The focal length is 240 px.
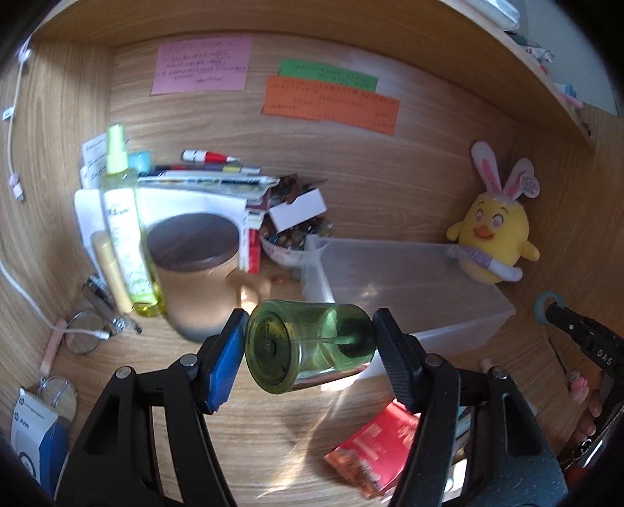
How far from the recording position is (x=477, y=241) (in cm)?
36.9

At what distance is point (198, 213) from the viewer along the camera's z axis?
22.3 centimetres

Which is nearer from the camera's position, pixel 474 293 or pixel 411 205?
pixel 474 293

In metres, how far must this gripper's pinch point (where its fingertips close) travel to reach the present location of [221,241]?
0.109

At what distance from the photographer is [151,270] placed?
0.213m

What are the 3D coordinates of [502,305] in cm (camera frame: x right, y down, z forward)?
(26.1, 7.3, 24.9)

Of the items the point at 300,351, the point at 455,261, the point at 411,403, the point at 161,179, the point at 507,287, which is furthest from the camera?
the point at 507,287

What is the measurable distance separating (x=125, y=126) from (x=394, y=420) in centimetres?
51.5

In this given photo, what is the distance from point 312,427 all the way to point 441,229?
18.03 inches

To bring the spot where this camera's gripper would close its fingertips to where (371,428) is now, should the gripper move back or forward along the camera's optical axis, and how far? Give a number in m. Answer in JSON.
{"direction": "forward", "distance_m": 0.025}

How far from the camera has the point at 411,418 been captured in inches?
6.60

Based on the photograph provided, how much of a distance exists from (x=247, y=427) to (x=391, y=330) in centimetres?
16.6

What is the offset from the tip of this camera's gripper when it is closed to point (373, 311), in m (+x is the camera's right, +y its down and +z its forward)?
(0.082, 0.045, 0.180)

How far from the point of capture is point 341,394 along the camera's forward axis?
20.7 centimetres

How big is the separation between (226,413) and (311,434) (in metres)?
0.078

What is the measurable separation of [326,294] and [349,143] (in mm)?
252

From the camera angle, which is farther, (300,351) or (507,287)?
(507,287)

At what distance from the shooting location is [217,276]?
0.612 ft

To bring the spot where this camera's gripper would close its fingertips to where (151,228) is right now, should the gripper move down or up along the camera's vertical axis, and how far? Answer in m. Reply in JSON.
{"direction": "up", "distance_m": 0.060}

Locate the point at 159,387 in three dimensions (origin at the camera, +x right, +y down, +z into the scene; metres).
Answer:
(-0.055, 0.048, 0.063)

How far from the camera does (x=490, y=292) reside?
0.273 metres

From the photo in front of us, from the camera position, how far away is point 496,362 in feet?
0.792

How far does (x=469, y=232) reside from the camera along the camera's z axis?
0.393 m

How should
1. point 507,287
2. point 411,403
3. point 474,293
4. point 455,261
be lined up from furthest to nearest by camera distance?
point 507,287 → point 455,261 → point 474,293 → point 411,403

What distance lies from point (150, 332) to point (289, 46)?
1.353ft

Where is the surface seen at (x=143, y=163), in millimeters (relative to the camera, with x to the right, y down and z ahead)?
(-249, -131, 270)
